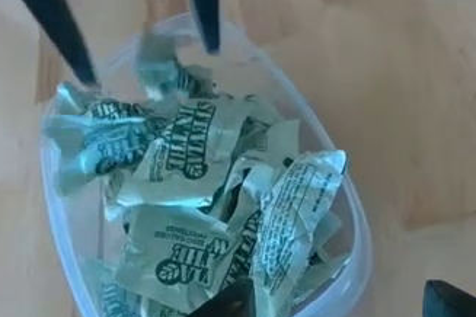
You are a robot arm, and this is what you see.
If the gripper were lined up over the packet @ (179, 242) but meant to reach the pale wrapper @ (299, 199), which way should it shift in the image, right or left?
right

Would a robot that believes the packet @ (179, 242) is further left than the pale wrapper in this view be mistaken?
no

